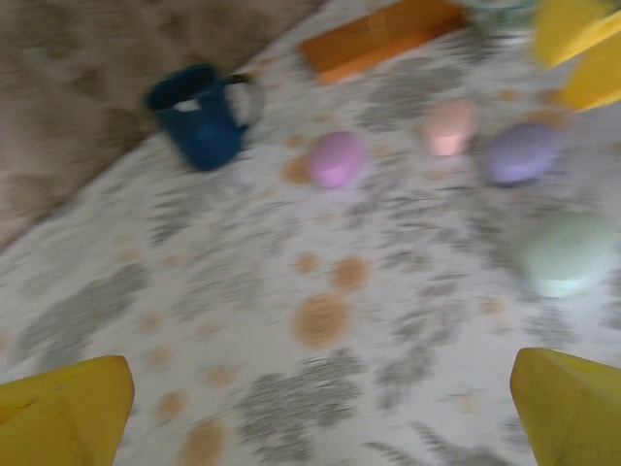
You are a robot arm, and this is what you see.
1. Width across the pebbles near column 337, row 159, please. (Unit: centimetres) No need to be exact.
About 6 cm.
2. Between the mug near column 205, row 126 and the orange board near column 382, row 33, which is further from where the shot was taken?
The orange board.
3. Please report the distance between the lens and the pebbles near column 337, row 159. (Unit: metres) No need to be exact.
About 0.34 m.
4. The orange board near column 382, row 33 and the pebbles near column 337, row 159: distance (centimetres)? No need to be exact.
About 27 cm.
